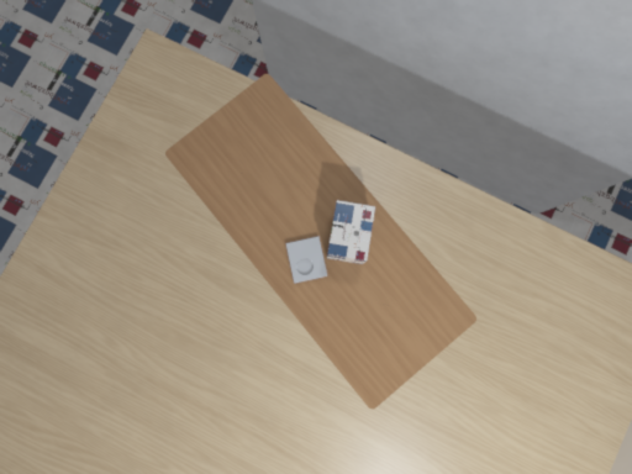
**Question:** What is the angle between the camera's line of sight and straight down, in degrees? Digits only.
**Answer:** 7

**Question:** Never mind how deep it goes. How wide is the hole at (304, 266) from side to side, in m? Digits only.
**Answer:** 0.029

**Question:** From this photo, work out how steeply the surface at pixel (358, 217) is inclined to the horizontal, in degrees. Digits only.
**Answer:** 0

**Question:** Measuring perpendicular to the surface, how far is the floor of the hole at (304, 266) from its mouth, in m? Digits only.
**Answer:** 0.007

